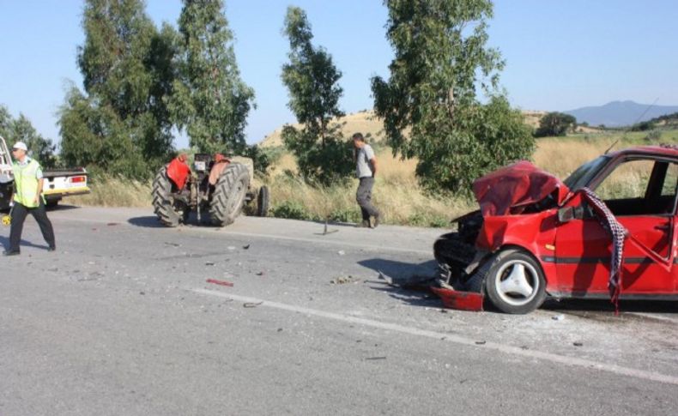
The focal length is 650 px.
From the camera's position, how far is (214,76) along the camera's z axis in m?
20.2

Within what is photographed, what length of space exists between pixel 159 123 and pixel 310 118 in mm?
6294

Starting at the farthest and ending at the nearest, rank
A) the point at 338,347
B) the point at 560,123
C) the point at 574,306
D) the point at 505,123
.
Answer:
the point at 560,123 > the point at 505,123 > the point at 574,306 > the point at 338,347

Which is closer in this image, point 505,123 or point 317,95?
point 505,123

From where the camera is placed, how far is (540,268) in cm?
603

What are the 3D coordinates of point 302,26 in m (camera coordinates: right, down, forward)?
(-1.10, -5.48, 19.48)

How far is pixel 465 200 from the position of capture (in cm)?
1477

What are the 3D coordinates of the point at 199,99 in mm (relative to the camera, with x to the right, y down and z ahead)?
(-4324, -3379, 20047)

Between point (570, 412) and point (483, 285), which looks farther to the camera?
point (483, 285)

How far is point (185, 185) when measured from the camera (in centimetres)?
1306

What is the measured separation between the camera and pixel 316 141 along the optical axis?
66.4ft

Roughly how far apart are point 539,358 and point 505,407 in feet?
3.21

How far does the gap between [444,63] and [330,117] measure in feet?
16.1

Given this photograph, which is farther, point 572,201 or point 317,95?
point 317,95

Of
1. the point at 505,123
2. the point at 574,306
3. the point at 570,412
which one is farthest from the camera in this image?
the point at 505,123

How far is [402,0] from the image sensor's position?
16906 millimetres

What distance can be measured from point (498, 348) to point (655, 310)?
201 centimetres

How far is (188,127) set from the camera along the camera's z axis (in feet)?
66.9

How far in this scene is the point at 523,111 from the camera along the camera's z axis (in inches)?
679

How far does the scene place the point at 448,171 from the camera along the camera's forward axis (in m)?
16.3

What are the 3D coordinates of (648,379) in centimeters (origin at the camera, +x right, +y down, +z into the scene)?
(217, 120, 453)

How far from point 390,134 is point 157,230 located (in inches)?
308

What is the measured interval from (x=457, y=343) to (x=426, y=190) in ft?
37.3
